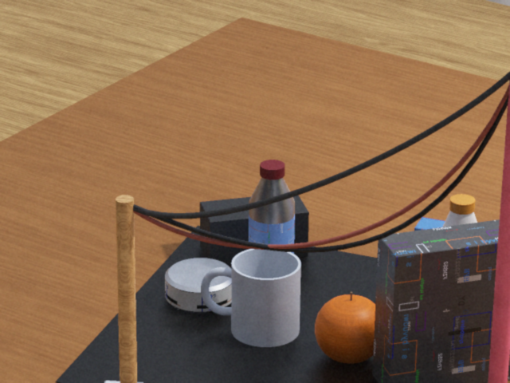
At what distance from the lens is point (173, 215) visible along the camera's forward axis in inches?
80.27

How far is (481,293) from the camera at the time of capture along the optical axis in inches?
84.79

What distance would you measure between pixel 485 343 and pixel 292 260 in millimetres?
257

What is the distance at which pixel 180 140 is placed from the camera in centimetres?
280.4

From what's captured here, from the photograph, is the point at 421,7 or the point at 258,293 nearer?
the point at 258,293

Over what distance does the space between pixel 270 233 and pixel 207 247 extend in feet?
0.43

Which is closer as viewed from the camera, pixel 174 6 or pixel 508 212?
pixel 508 212

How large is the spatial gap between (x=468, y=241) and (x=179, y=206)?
1.915 ft

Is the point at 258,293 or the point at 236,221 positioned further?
the point at 236,221

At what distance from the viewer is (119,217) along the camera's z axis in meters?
2.04

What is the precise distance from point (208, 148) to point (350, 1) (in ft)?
8.00

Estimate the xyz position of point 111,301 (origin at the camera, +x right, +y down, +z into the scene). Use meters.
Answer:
(-0.174, 0.133, 2.375)

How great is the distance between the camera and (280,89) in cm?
297.9

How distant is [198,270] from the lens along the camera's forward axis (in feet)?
7.78

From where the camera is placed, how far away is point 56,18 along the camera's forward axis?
5025 mm

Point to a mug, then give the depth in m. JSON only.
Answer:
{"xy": [260, 297], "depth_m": 2.248}

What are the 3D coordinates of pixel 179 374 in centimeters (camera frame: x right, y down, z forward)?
(-8.5, 20.7, 221.9)

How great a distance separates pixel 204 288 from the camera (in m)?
2.29
